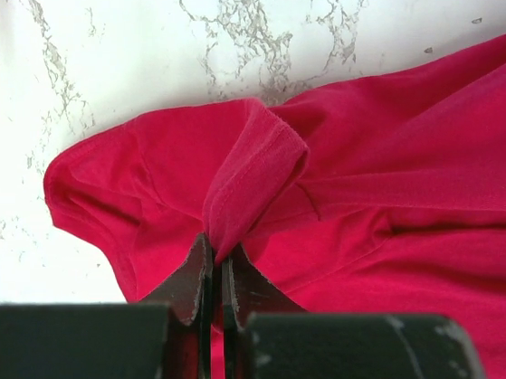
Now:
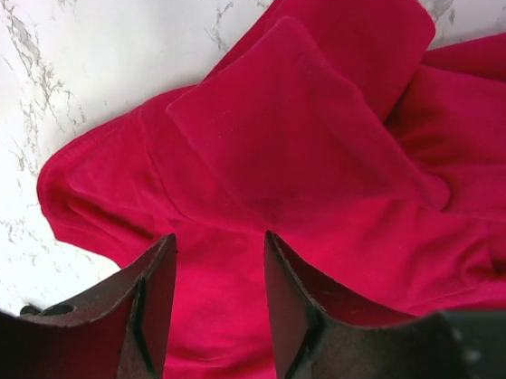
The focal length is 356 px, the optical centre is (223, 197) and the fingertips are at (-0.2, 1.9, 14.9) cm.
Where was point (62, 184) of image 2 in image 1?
[66, 178]
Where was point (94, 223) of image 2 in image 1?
[89, 212]
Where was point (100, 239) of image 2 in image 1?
[92, 227]
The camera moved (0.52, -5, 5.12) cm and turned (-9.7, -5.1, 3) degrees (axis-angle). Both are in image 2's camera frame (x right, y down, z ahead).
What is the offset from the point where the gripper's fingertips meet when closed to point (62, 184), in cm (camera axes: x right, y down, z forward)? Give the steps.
Match in image 1: (66, 178)
Lens distortion: small
Corrected for the turn = (66, 178) rotated by (9.7, 5.1, -3) degrees = (97, 126)
Disparity in y = 126 − 184 = -58 px
Pixels from centre = 126 − 197 = -71 px
Depth = (focal length × move down − pixels from centre × move ahead) / disparity = (356 × (-5) − (-71) × 5.12) / (-58) = (-1780 − (-363.52)) / (-58) = -1416.48 / (-58) = 24.4 cm
Right of the camera = (x − centre x) × depth / focal length = (62 − 223) × 24.4 / 356 = -11.0 cm
Down from the camera = (y − centre y) × depth / focal length = (184 − 197) × 24.4 / 356 = -0.9 cm
From the fingertips = (right, down, depth) − fingertips = (-11.0, -0.9, 24.4) − (-0.2, 1.9, 14.9) = (-10.8, -2.8, 9.5) cm
Between the fingers? no
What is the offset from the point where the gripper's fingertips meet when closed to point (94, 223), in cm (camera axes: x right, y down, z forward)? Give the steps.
Match in image 1: (89, 212)
Lens distortion: small
Corrected for the turn = (89, 212) rotated by (9.7, 5.1, -3) degrees = (123, 158)
Disparity in y = 158 − 223 = -65 px
Pixels from centre = 158 − 197 = -39 px
Depth = (focal length × move down − pixels from centre × move ahead) / disparity = (356 × (-5) − (-39) × 5.12) / (-65) = (-1780 − (-199.68)) / (-65) = -1580.32 / (-65) = 24.3 cm
Right of the camera = (x − centre x) × depth / focal length = (94 − 223) × 24.3 / 356 = -8.8 cm
Down from the camera = (y − centre y) × depth / focal length = (223 − 197) × 24.3 / 356 = 1.8 cm
From the fingertips = (right, down, depth) − fingertips = (-8.8, 1.8, 24.3) − (-0.2, 1.9, 14.9) = (-8.6, -0.1, 9.4) cm
Between the fingers? no
